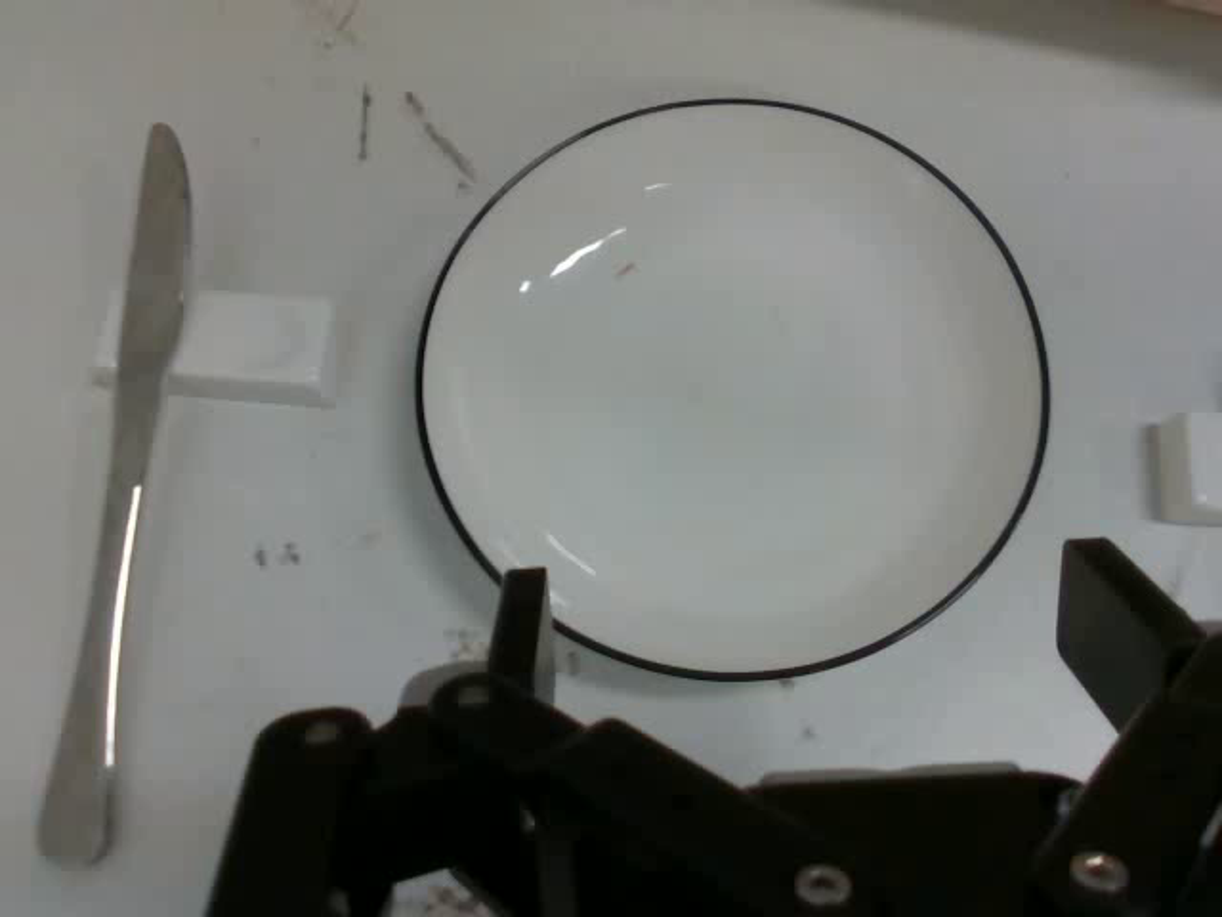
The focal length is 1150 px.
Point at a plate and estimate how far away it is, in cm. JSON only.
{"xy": [732, 363], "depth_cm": 36.8}
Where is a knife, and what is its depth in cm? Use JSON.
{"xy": [73, 826], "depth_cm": 33.3}
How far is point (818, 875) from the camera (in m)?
0.09
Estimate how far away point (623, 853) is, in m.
0.10
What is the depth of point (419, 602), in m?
0.35
